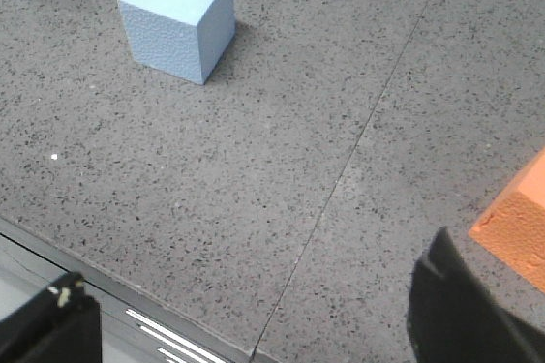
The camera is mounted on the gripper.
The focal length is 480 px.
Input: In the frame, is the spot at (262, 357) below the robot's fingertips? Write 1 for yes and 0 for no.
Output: 1
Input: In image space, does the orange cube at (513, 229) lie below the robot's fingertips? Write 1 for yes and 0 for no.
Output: 0
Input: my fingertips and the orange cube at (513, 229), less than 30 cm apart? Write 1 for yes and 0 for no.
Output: 1
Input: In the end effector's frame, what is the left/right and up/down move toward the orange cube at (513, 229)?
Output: right: 14.7 cm and down: 5.2 cm
